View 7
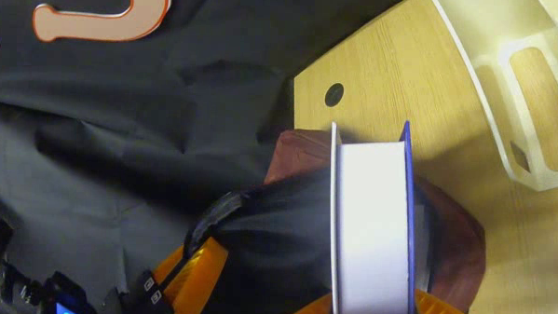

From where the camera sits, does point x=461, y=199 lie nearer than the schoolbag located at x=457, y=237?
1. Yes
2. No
2. No
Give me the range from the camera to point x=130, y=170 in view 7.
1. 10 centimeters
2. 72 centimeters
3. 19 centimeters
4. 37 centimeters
2. 72 centimeters
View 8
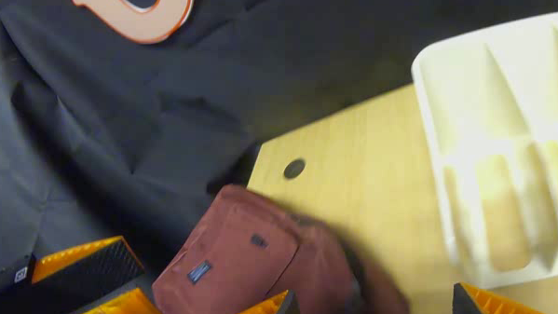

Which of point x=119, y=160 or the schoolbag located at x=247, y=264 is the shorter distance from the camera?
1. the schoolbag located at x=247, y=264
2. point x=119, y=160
1. the schoolbag located at x=247, y=264
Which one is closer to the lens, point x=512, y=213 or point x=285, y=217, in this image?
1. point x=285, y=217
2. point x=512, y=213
2. point x=512, y=213
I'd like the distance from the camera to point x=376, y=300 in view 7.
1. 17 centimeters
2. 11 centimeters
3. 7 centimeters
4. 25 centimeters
2. 11 centimeters
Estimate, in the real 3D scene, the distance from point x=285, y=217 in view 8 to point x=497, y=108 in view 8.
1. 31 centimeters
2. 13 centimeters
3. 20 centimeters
1. 31 centimeters
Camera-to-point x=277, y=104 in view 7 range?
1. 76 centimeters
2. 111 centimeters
1. 76 centimeters
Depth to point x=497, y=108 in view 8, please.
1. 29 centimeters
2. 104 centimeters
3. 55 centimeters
1. 29 centimeters
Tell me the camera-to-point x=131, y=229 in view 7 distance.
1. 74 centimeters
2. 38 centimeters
1. 74 centimeters
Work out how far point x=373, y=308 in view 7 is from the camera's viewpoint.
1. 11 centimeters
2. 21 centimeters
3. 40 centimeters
1. 11 centimeters
